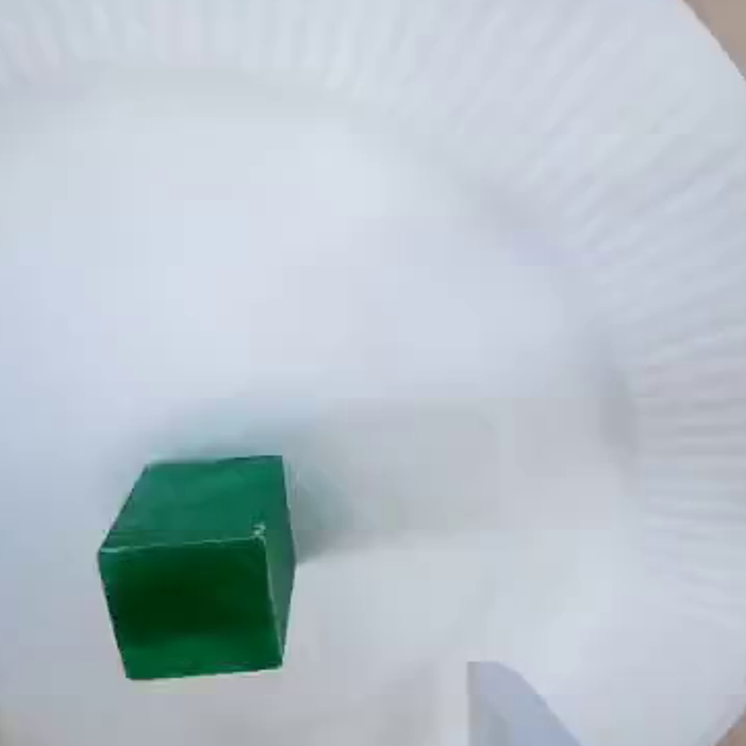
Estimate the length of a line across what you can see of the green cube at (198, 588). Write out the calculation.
Physical size: about 3.3 cm
Opposite edges: (188, 459), (205, 675)
Size in the image = sqrt((205 - 188)^2 + (675 - 459)^2) = 217 px
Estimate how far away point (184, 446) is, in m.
0.12
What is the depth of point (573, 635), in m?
0.13
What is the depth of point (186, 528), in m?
0.10
